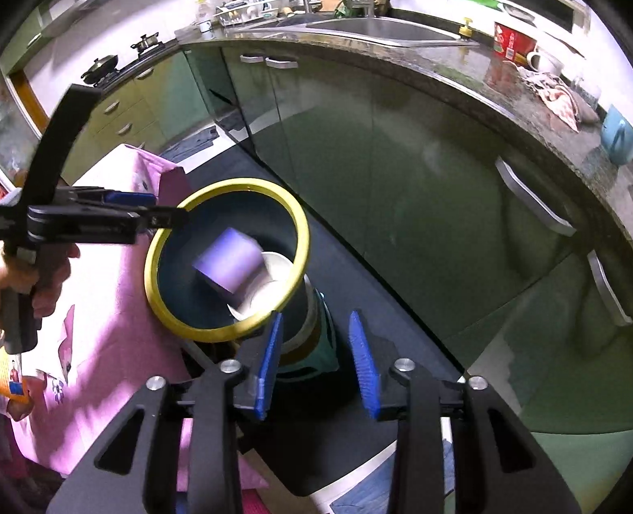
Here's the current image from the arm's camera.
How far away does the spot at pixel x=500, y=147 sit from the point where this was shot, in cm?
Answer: Depth: 23.2 centimeters.
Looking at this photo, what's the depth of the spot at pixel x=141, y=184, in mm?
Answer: Close to 359 millimeters.
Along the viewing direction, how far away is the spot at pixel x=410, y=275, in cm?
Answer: The depth is 67.1 centimeters.
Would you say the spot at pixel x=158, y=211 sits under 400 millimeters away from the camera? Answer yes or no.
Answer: yes
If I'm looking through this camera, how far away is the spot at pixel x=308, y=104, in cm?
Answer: Maybe 54.3 centimeters.
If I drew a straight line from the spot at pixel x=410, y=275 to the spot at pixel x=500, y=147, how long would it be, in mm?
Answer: 480 millimeters or so.
